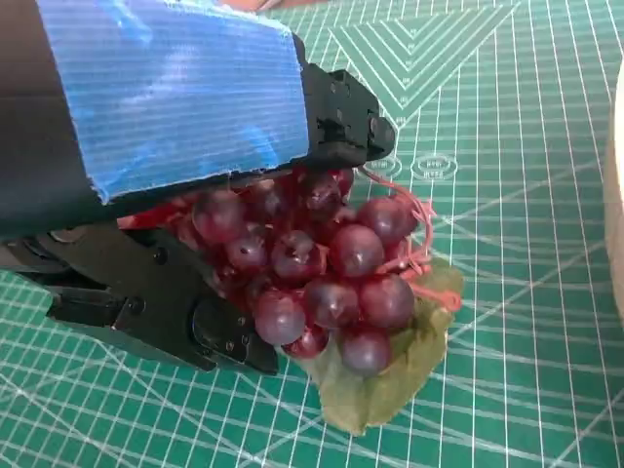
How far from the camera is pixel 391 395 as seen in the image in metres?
0.119

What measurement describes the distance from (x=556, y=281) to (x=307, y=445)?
0.104 metres

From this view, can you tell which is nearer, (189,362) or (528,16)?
(189,362)

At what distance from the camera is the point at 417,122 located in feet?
0.662

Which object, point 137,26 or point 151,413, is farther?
point 151,413

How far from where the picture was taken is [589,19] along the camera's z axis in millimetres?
216

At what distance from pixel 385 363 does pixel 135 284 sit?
0.073 metres

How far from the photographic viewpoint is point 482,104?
0.646 ft

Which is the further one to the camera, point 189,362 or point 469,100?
point 469,100

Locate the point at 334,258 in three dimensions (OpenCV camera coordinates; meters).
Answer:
(0.008, 0.007, 0.119)

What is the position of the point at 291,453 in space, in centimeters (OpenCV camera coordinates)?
(-0.7, 7.3, 12.8)

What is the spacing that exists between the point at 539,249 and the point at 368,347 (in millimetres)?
82

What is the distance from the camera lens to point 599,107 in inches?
6.92

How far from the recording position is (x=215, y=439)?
13.8 centimetres

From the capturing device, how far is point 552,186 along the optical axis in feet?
0.518

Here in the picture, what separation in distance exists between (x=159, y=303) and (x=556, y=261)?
0.136 metres

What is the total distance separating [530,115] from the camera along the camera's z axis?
0.184m
